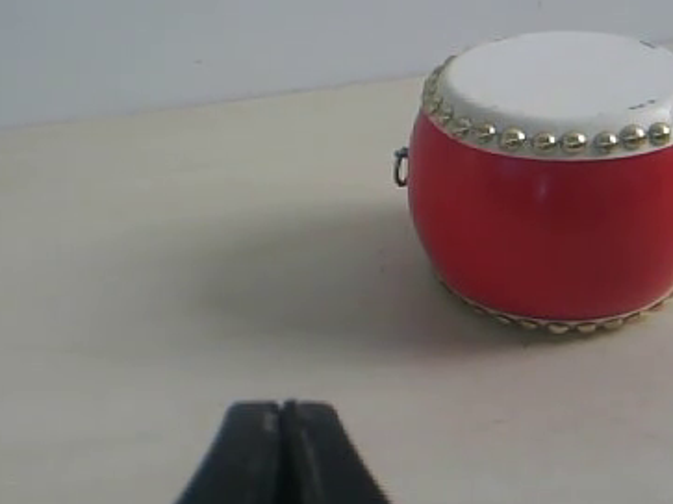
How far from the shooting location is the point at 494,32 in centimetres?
68.0

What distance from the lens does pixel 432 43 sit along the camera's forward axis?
678mm

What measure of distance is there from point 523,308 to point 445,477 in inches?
3.60

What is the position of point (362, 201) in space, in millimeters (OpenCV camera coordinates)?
(15, -30, 540)

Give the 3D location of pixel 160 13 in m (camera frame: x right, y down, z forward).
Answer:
(-0.125, -0.169, 0.637)

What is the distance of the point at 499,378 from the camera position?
405 mm

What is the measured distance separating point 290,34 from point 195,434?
361 millimetres

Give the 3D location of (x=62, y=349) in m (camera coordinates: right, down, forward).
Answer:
(-0.135, 0.048, 0.443)

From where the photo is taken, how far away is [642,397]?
39.0 centimetres

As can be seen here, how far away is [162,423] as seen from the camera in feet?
1.295

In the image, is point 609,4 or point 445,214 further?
point 609,4

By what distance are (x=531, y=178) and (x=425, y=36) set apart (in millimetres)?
326

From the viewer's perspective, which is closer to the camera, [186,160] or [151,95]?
[186,160]

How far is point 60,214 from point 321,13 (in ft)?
0.785

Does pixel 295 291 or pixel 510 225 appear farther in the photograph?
pixel 295 291

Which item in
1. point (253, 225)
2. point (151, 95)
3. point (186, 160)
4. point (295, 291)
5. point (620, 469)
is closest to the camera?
point (620, 469)

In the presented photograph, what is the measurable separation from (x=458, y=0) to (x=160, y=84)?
0.741ft

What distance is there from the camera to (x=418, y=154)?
1.397ft

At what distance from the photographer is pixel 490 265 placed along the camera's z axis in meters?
0.407

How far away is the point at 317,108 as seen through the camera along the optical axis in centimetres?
65.4

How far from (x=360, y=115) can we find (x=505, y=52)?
0.703ft

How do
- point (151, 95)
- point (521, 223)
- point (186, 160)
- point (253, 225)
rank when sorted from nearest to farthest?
point (521, 223), point (253, 225), point (186, 160), point (151, 95)

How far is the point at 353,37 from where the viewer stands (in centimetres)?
66.7
